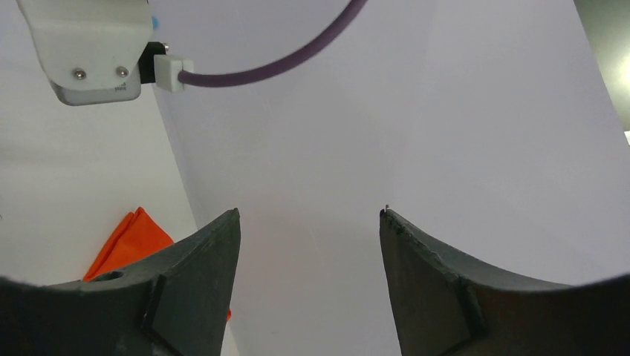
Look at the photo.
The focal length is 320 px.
Query: I'd like the distance from the camera to pixel [267, 204]. In cm, please. A rough figure will do. Return JSON.
Result: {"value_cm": 73}
Query: Estimate the real-world distance between pixel [183, 159] and pixel [410, 297]. In cm, please. A rough figure will do. Return JSON.
Result: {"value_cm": 73}
Query: Next, the distance between pixel [377, 100] and pixel [530, 320]. In cm, please. A rough figure will do. Return JSON.
Result: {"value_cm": 69}
Query: Which of pixel [410, 297] and pixel [419, 218] is at the front, depth-wise? Return JSON.
Result: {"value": "pixel [410, 297]"}
Query: does the camera sit more than 100 centimetres from pixel [183, 159]
Return JSON.
Result: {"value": false}
Query: Tell which is farther away: pixel [377, 100] or pixel [530, 320]. Return JSON.
Result: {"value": "pixel [377, 100]"}
Query: Distance from pixel [541, 159] to pixel [267, 204], in cm? A rough figure will do. Return JSON.
Result: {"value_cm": 59}
